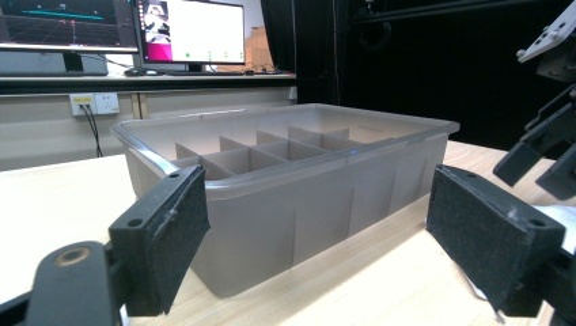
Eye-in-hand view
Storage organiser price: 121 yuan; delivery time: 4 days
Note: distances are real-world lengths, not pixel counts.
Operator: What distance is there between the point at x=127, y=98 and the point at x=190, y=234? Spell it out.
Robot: One hundred forty centimetres
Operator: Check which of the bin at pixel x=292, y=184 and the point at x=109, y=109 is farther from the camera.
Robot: The point at x=109, y=109
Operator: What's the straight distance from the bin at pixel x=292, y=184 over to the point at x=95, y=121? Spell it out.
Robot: One hundred thirty-four centimetres
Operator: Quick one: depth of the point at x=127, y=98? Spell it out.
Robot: One hundred twenty-eight centimetres
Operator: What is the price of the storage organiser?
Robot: 121 yuan
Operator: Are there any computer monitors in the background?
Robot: Yes, there are monitors in the background at the upper left.
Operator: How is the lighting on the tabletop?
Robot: Bright, washed out in places
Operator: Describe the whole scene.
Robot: A grey translucent plastic box with dividers inside sits on a light wooden table, with black gripper jaws in the foreground. Behind it are lit screens on a desk, a wall socket with cables plugged in, and a dark area on the right. Part of some other mechanical equipment shows at the right edge.
